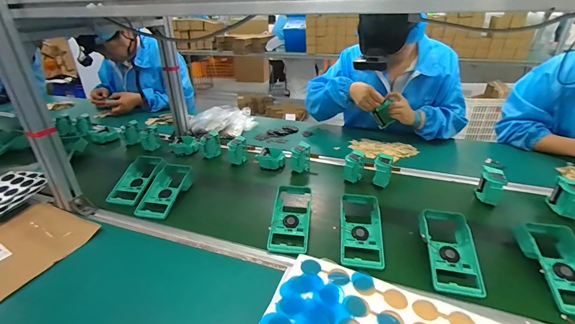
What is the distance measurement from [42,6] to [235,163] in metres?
0.600

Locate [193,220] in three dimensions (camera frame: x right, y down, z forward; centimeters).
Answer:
(-24.0, 14.9, 75.0)

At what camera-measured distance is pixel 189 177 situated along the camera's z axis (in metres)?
0.801

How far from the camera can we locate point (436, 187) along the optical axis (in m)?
0.888

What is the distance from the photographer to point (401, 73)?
3.524 feet

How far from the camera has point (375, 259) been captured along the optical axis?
1.895ft

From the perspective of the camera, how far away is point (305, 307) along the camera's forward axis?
443 mm

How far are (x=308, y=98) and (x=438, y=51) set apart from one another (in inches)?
18.81

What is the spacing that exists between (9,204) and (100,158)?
38.7 centimetres

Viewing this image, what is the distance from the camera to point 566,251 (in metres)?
0.598

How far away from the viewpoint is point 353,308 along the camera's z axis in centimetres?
44.3

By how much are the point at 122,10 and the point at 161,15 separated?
0.417 meters

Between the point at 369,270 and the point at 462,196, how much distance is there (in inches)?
16.54

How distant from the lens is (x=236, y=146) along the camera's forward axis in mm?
926

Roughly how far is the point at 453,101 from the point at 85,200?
3.955 ft

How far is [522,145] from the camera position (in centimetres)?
103.7

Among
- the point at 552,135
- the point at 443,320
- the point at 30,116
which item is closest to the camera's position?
the point at 443,320

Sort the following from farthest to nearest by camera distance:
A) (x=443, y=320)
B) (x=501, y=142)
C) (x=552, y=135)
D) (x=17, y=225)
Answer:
(x=501, y=142) → (x=552, y=135) → (x=17, y=225) → (x=443, y=320)

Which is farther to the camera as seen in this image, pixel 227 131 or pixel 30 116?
pixel 227 131

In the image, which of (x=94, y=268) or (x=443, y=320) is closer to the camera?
(x=443, y=320)

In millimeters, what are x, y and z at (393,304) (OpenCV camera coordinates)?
(157, 212, 451)

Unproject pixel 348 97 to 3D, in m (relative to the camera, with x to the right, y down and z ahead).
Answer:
(0.213, -0.225, 1.045)

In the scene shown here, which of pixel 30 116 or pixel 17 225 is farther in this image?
pixel 17 225
